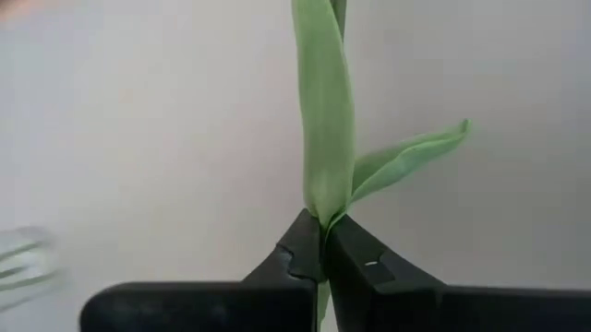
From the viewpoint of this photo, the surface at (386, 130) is 0.14 meters away.
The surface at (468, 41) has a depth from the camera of 0.13 meters.
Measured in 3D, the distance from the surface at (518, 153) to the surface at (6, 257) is 0.39 meters.
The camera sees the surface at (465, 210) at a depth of 0.14 meters.
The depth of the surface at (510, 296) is 0.03 meters.
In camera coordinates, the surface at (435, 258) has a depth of 0.14 meters.
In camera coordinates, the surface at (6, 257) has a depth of 0.26 meters.
